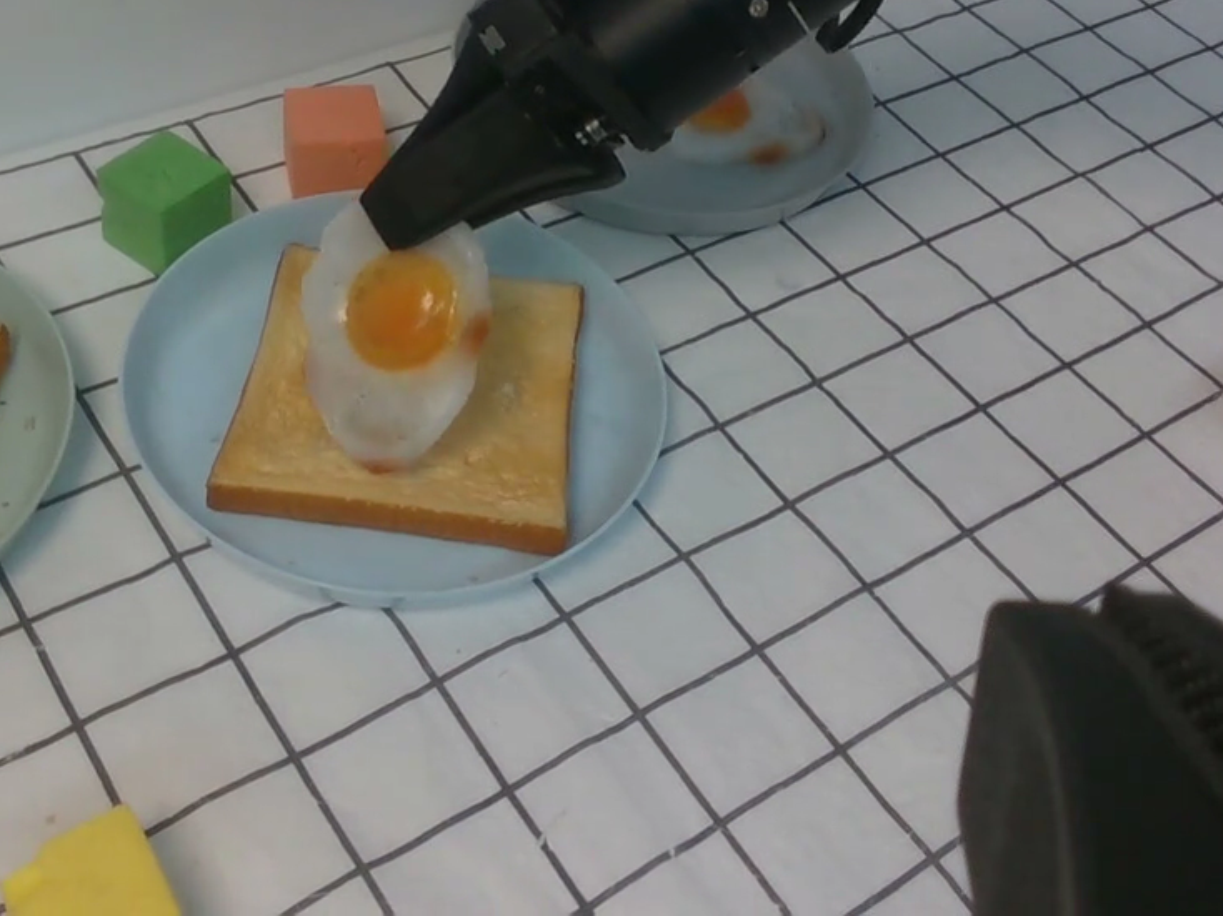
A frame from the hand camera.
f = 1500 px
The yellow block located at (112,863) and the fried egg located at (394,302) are 18 centimeters apart.
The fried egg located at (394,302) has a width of 6 centimeters.
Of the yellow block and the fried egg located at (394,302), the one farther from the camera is the fried egg.
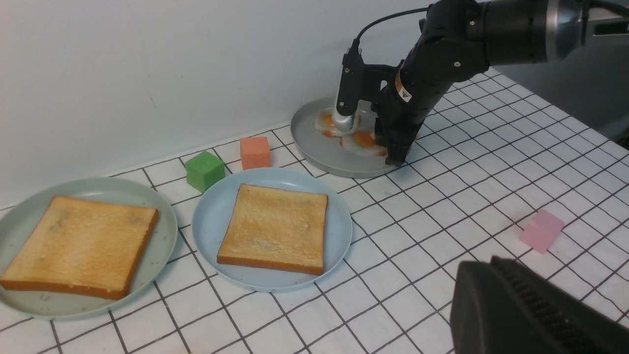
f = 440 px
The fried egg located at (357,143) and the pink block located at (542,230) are 28 centimeters apart.
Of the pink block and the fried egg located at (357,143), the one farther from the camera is the fried egg.
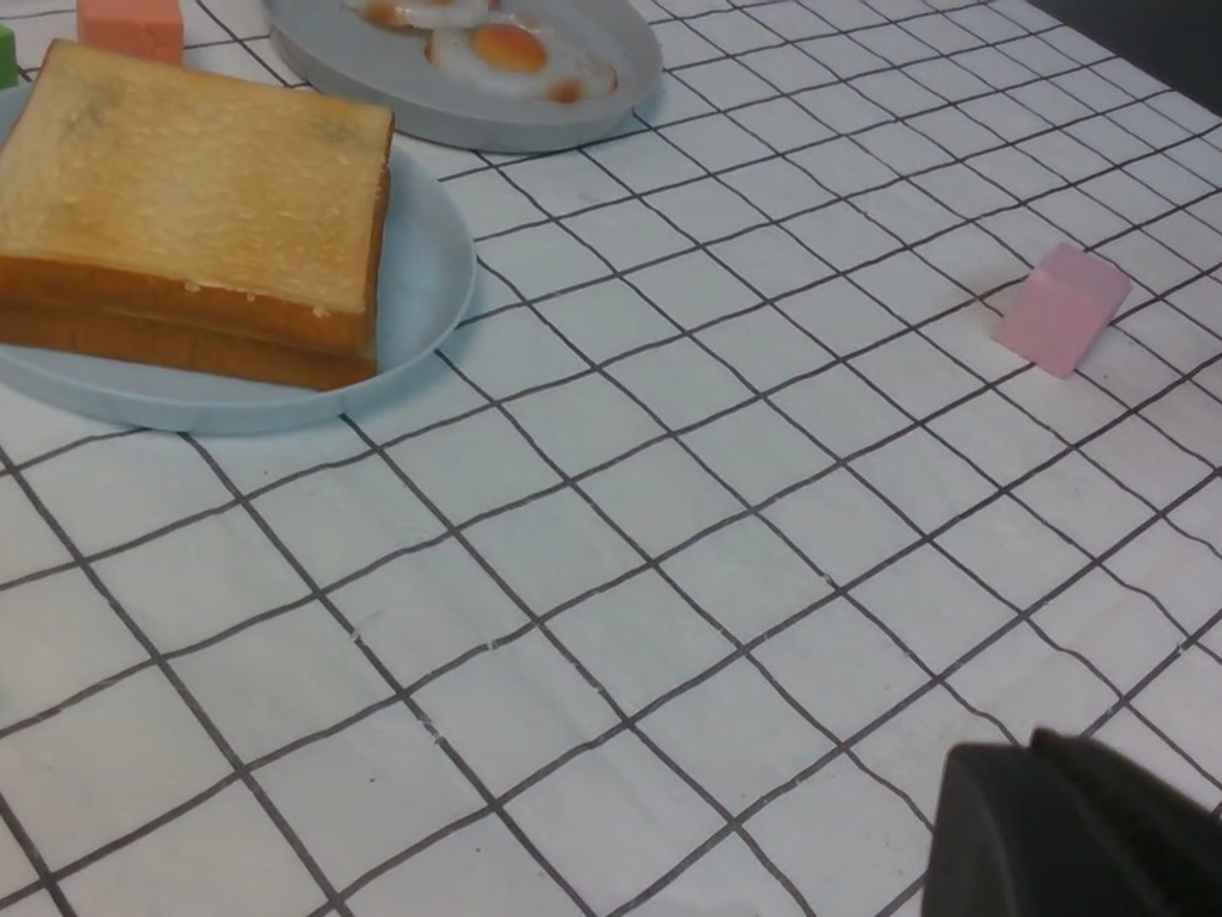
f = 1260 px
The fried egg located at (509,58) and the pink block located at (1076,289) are 28 centimeters apart.
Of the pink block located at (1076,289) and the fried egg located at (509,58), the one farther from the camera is the fried egg.
